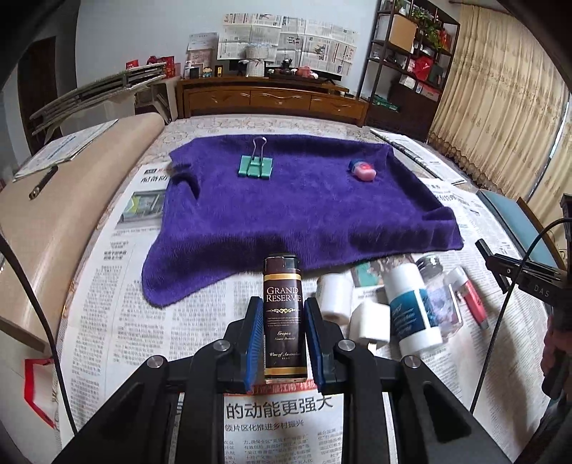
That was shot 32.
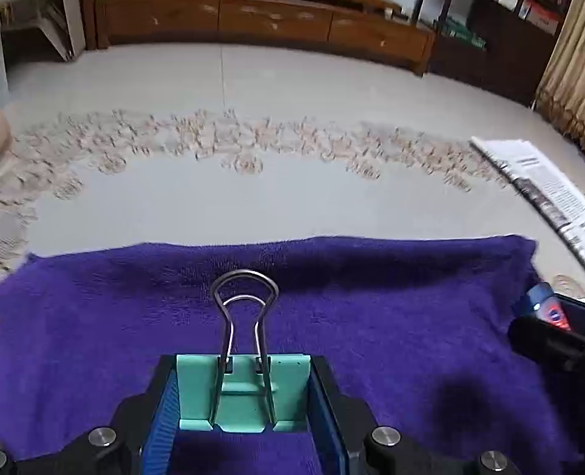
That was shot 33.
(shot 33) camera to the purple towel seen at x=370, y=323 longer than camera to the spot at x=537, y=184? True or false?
False.
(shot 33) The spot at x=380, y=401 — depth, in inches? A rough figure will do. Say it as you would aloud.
Seven inches.
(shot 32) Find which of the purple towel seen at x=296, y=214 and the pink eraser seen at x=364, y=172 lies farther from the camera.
The pink eraser.
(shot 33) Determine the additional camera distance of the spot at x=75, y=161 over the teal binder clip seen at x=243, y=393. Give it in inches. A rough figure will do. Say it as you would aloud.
Seven inches.
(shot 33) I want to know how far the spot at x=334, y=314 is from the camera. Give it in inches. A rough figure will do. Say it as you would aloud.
Nine inches.
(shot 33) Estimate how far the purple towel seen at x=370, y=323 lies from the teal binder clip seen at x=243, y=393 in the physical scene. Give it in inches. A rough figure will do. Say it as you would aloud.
Five inches.
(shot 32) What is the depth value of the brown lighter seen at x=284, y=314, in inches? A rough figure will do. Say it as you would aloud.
Five inches.
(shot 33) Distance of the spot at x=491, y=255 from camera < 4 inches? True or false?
False.
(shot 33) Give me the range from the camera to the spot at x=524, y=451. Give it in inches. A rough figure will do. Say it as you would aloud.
Seven inches.
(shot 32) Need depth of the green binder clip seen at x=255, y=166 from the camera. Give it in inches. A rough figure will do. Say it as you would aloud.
Eleven inches.
